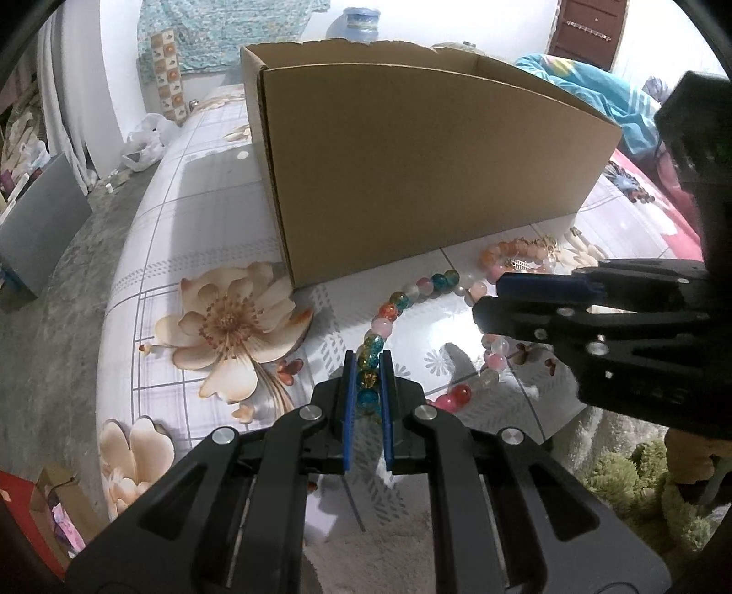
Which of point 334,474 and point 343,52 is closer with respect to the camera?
point 334,474

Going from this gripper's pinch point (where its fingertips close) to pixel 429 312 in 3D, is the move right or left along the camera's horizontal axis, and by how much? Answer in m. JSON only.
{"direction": "right", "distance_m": 0.033}

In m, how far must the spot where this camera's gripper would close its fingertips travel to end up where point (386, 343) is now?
0.01

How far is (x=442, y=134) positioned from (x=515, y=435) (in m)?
0.11

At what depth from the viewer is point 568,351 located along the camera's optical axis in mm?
75

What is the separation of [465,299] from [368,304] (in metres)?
0.06

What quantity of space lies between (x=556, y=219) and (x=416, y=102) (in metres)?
0.21

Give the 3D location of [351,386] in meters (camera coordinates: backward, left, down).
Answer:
(-0.094, 0.006, 0.034)

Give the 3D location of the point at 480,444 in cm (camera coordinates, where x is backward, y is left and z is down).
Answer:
(-6.8, -3.2, 4.5)

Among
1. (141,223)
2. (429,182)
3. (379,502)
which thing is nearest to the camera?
(379,502)

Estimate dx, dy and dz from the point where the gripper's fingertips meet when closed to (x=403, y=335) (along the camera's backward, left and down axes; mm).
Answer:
(-9, -18, -12)

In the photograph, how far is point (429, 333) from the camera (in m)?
0.14

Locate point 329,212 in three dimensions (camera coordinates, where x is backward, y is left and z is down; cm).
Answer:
(-11.6, 1.7, -3.3)

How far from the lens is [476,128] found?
0.10m

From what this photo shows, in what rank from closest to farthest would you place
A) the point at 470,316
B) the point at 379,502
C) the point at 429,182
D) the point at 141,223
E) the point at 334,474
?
the point at 334,474
the point at 379,502
the point at 429,182
the point at 470,316
the point at 141,223

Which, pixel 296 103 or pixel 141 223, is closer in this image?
pixel 296 103

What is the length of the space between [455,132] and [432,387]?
0.380 feet

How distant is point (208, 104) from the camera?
36.4cm

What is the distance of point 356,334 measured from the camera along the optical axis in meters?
0.14

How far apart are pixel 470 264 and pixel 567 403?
0.351ft

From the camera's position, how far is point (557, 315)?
88 mm

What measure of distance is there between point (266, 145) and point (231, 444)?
93 mm

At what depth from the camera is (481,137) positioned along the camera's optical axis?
0.11 metres

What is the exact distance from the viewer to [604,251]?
20.4cm

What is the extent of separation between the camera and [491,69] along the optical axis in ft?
0.81

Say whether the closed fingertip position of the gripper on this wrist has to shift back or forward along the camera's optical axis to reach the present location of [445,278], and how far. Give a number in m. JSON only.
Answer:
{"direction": "forward", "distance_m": 0.028}

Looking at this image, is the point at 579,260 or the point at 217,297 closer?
the point at 217,297
